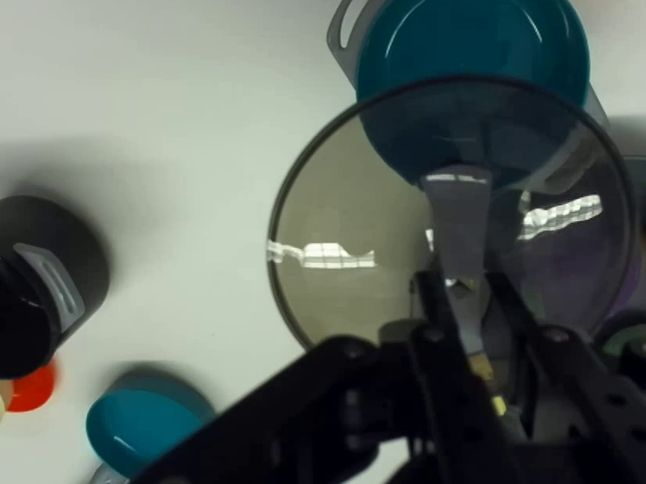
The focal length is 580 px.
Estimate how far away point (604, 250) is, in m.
0.182
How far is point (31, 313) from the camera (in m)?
0.459
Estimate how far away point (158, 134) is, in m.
0.405
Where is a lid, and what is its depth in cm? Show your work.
Position in the image: (352, 237)
Edges: (272, 217), (628, 197)
Size in pixels = √((628 - 272)² + (217 - 197)²) = 357 px
Physical size ≈ 11.1 cm
Depth = focal length · physical size / size in pixels = 580 · 11.1 / 357 = 18.0 cm
